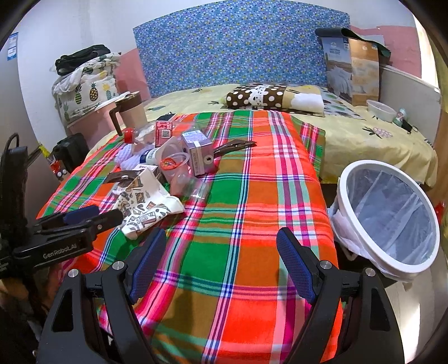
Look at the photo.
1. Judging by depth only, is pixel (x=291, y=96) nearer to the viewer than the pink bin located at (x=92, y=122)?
yes
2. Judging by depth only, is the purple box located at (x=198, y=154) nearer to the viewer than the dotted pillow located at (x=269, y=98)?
yes
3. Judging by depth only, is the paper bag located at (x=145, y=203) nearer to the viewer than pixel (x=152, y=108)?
yes
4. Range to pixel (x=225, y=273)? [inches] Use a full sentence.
The z-distance from the camera to pixel (x=225, y=273) is 5.9 in.
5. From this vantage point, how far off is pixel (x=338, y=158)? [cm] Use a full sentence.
The camera is separated from pixel (x=338, y=158) by 50.7 cm.
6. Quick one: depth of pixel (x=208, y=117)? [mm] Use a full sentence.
Looking through the camera, pixel (x=208, y=117) is about 454 mm away.
